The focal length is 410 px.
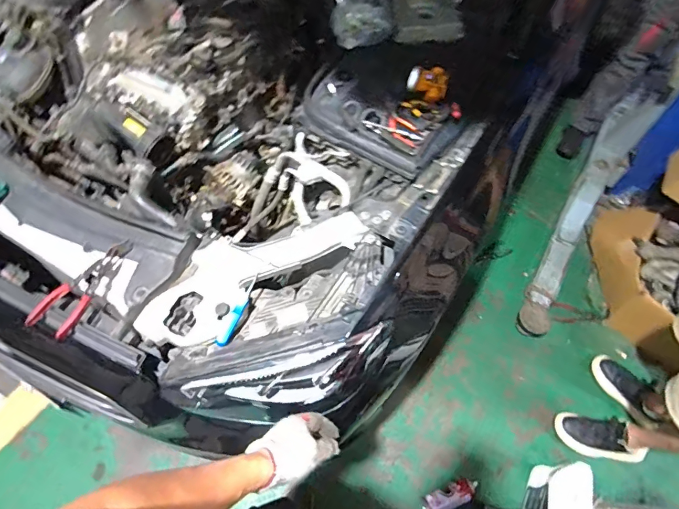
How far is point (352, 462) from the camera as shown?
1341 millimetres

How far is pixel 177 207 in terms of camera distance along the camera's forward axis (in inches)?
44.46

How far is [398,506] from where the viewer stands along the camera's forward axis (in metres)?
1.264

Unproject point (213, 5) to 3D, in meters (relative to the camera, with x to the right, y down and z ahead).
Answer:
(-0.344, -0.681, 1.134)

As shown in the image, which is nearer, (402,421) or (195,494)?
(195,494)

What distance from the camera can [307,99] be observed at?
0.980m

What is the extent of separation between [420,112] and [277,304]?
1.750ft

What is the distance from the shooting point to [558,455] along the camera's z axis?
1401mm

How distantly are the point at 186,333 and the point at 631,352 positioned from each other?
149.7cm

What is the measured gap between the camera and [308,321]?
814 millimetres

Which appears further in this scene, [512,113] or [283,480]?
[512,113]

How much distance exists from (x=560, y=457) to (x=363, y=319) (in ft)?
3.470

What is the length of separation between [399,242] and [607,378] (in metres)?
1.074

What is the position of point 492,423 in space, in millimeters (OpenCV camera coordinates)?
(535, 589, 1446)

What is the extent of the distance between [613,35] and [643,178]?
678mm

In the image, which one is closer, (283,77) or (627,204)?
(283,77)

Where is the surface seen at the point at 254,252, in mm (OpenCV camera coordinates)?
(-183, -4, 894)

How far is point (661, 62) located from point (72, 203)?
228.9 centimetres

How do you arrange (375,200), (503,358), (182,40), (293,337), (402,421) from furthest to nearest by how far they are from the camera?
(503,358)
(402,421)
(182,40)
(375,200)
(293,337)

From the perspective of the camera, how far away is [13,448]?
1346 millimetres

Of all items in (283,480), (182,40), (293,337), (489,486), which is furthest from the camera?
(489,486)

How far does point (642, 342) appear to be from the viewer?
1473mm

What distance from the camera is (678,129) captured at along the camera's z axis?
4.780 feet
